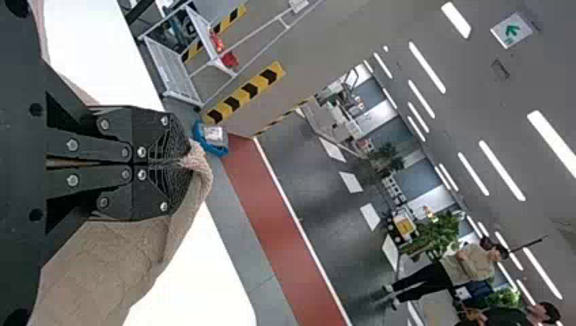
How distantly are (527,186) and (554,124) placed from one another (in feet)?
6.959

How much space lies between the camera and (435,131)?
9.072m

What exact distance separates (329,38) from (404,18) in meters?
0.740

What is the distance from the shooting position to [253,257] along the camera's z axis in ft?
6.702

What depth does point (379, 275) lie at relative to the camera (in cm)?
484.2

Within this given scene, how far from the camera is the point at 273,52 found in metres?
2.230

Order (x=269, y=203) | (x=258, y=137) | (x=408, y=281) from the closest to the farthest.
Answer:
(x=269, y=203) < (x=258, y=137) < (x=408, y=281)

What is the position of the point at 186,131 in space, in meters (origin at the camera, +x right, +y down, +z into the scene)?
(-0.782, -0.226, 2.178)

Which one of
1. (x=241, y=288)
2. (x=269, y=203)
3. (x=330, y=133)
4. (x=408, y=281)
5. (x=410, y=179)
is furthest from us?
(x=410, y=179)

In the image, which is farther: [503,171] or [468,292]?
[468,292]

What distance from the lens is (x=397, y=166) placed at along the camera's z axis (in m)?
14.306

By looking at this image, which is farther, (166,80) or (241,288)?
(166,80)

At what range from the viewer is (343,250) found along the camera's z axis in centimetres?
387.6

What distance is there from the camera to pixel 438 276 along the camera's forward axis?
167.78 inches

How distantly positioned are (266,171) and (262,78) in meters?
1.111

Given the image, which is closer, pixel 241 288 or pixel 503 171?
pixel 241 288

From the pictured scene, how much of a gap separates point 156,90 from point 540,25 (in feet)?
10.219

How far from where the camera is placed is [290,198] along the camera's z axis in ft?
10.644

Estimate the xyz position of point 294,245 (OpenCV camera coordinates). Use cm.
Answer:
(1.5, 77.0, 271.7)

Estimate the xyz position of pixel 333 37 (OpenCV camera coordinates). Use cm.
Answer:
(30.5, -92.7, 219.2)

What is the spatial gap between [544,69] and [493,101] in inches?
56.97

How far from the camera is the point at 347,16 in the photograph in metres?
2.066

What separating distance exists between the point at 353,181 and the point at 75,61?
7705mm
